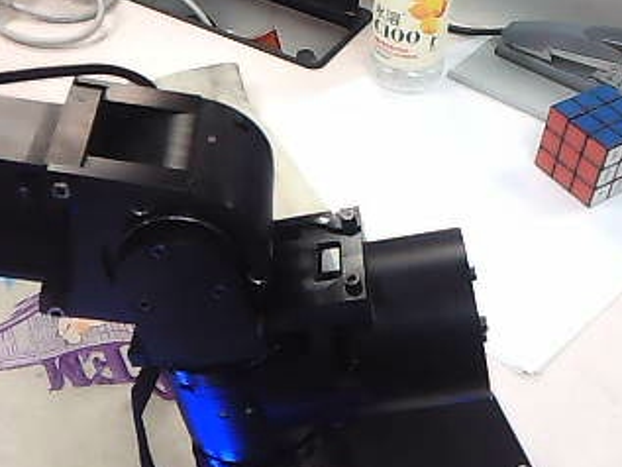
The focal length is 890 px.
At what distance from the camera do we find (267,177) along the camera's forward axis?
0.928 feet

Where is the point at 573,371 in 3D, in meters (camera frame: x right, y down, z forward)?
(0.161, 0.084, 0.557)

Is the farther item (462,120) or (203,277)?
(462,120)

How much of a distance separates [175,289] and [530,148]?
1.660 feet

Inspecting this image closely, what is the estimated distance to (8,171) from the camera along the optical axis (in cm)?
24.5

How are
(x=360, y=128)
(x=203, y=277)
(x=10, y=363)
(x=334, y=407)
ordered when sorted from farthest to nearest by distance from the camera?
(x=360, y=128) > (x=10, y=363) > (x=334, y=407) > (x=203, y=277)

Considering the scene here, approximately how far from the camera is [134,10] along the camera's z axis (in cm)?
83.4

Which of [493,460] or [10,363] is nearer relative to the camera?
[493,460]

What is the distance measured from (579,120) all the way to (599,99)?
0.033 metres

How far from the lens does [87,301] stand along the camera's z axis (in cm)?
27.2

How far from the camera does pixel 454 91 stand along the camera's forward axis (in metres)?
0.760

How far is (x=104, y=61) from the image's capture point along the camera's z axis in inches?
30.47

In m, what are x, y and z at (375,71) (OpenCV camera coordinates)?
(0.056, -0.140, 0.764)

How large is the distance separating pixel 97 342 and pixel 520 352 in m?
0.263

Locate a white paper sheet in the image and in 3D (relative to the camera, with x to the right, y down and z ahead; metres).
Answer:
(495,228), at (0.133, -0.004, 0.643)

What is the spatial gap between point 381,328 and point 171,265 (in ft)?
0.247

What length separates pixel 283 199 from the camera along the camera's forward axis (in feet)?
2.132

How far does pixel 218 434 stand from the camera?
319mm
